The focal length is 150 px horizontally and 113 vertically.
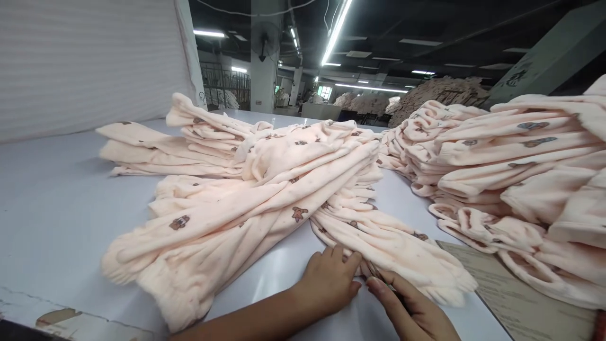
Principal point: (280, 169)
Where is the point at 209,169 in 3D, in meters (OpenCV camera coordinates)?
(-0.242, 0.002, 0.508)

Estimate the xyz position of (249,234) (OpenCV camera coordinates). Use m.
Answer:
(-0.056, 0.160, 0.268)

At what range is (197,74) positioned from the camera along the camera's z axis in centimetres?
152.3

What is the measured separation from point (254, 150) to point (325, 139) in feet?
0.68

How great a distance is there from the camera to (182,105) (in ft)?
1.43

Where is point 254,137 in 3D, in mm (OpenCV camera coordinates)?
(-80, -131, 465)

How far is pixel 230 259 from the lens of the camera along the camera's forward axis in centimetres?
23.8

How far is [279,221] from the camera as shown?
12.20 inches

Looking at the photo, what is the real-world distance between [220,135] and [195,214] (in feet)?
0.99

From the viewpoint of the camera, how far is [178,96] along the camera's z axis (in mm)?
428

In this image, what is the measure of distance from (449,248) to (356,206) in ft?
0.92

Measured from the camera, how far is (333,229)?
340mm

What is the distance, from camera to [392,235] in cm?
29.0

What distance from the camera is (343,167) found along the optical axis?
34.7 centimetres

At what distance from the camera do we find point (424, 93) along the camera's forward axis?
3326 mm

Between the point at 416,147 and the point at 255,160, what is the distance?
2.124 feet

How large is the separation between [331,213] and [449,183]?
0.39m

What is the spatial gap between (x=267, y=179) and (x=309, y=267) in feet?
0.78
